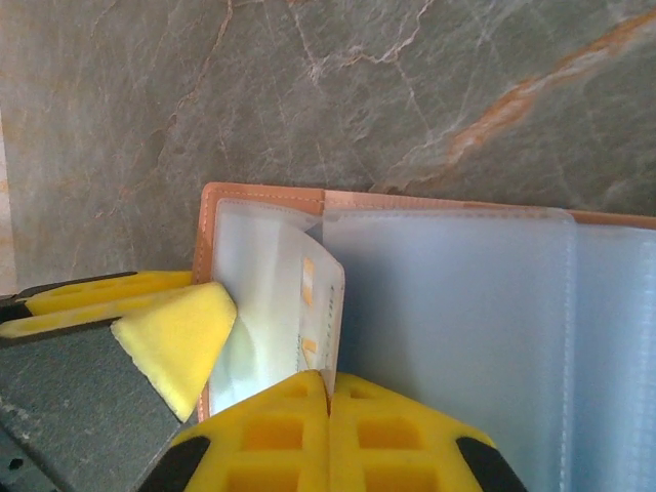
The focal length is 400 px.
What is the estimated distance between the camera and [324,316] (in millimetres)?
93

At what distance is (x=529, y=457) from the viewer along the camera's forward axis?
2.82 inches

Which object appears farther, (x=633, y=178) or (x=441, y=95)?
(x=441, y=95)

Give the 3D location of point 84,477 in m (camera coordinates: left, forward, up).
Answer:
(0.066, 0.105, -0.062)

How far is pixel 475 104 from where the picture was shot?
0.083 meters

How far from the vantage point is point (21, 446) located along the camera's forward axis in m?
0.099

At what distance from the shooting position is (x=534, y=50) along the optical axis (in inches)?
2.96

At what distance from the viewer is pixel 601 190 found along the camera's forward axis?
0.070m

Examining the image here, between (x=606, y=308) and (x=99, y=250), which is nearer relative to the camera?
(x=606, y=308)

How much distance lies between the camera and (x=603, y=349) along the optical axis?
0.065m

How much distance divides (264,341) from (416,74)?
90 mm

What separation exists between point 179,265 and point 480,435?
5.79 inches

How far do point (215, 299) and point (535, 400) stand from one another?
0.096 meters

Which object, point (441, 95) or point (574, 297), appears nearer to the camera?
point (574, 297)

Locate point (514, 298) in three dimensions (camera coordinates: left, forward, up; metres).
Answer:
(-0.033, 0.073, -0.010)

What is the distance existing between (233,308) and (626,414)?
0.358 feet

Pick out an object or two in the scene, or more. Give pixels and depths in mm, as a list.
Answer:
- pale credit card [319, 297]: 97 mm

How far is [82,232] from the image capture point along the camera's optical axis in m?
0.270
